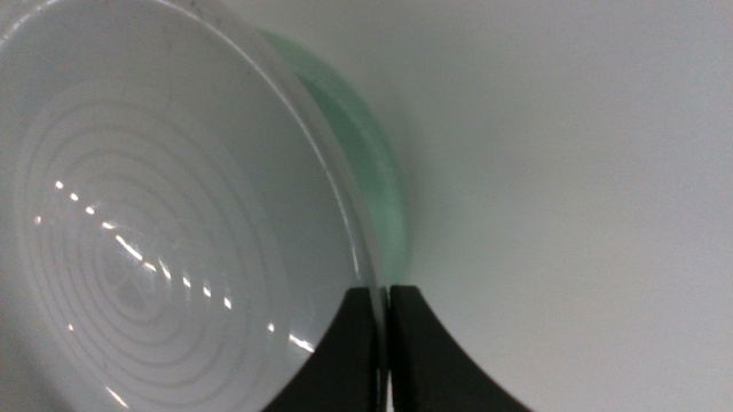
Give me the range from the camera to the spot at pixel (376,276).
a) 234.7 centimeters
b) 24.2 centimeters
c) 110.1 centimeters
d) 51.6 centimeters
b) 24.2 centimeters
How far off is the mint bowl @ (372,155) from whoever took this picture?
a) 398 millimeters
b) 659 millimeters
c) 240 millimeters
c) 240 millimeters
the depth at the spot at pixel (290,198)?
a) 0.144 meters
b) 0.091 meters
a) 0.144 meters
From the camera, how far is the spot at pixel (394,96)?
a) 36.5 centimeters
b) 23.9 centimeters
b) 23.9 centimeters
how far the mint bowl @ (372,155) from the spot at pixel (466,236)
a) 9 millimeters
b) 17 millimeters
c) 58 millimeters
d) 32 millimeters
c) 58 millimeters
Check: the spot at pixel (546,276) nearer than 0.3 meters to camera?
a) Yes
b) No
a) Yes
